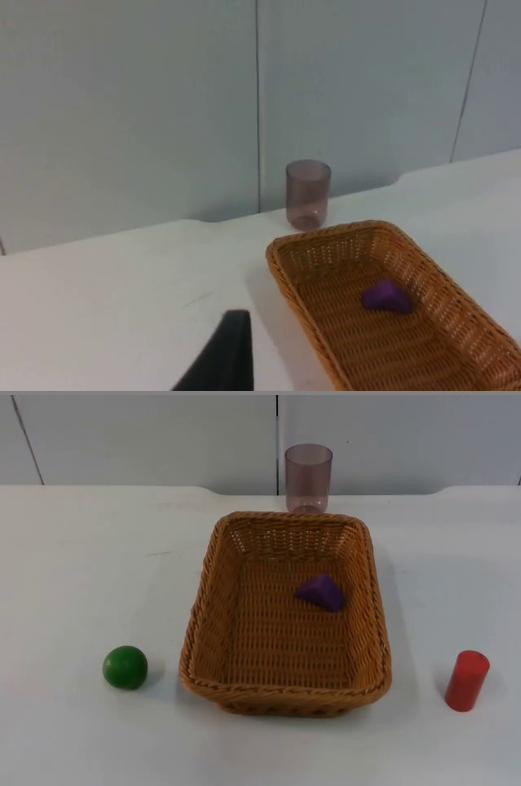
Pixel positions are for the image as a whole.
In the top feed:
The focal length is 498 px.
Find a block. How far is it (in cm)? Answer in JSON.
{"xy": [386, 297], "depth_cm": 62.0}
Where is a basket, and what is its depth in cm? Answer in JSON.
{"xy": [282, 273], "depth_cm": 61.0}
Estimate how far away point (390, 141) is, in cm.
91.3
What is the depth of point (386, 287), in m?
0.628
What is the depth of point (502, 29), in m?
0.865
